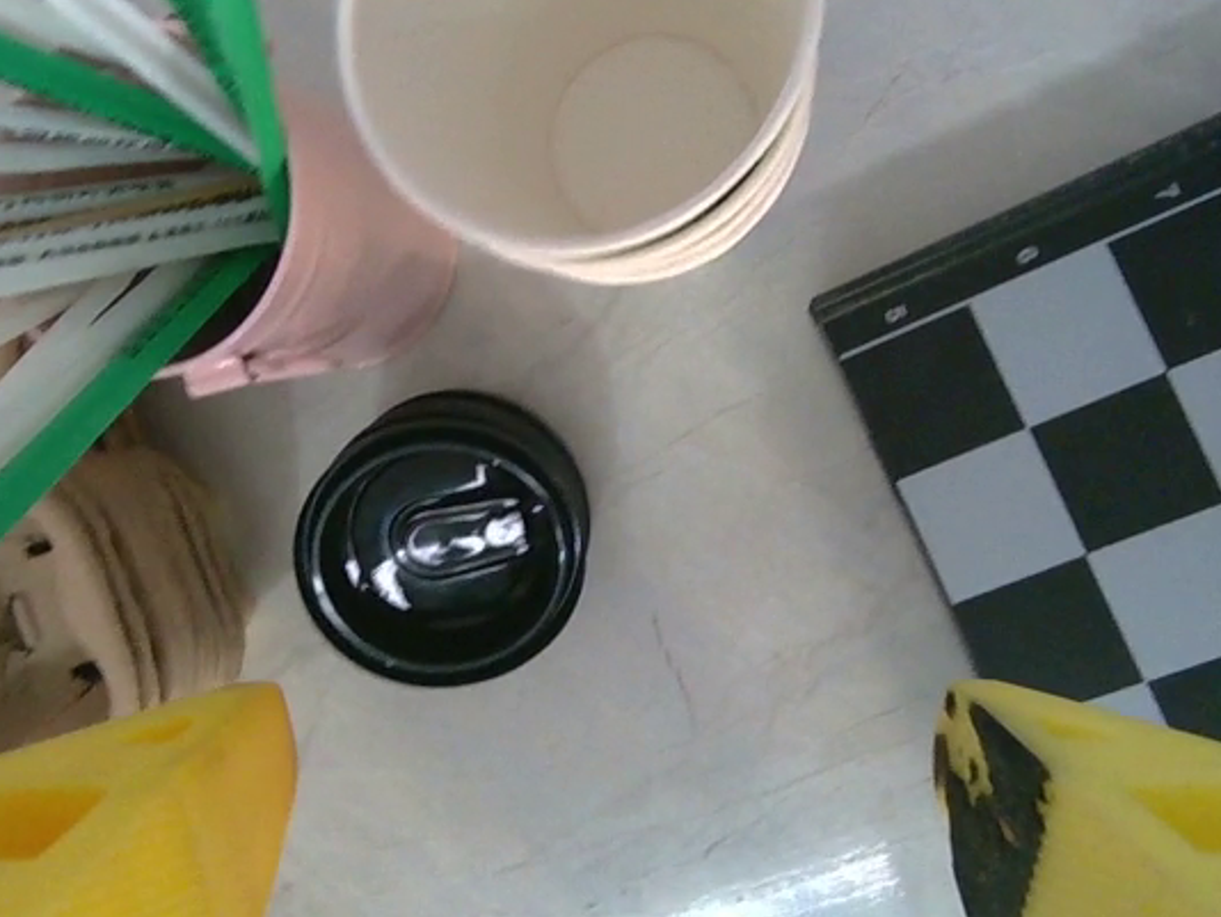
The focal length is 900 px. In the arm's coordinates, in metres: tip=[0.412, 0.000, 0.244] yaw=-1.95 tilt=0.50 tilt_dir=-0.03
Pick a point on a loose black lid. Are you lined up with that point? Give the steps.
Loose black lid: pixel (442, 536)
Where the gripper would land: (727, 491)
Offset right in the image ≈ -0.092 m
Offset up in the image ≈ -0.012 m
Image right, in the arm's axes = (cos(yaw), sin(yaw)) = (cos(-1.95), sin(-1.95)) = (-0.370, -0.929)
Image up, in the arm's axes = (-sin(yaw), cos(yaw)) = (0.929, -0.370)
Move = offset right × image right + offset up × image up = -0.092 × (-0.370, -0.929) + (-0.012) × (0.929, -0.370) = (0.023, 0.090) m
Goal = tip + move = (0.412, 0.000) + (0.023, 0.090) = (0.435, 0.090) m
Length of the move = √(0.023² + 0.090²) = 0.093 m
Lined up (within 0.02 m)? 0.093 ≥ 0.02, so no
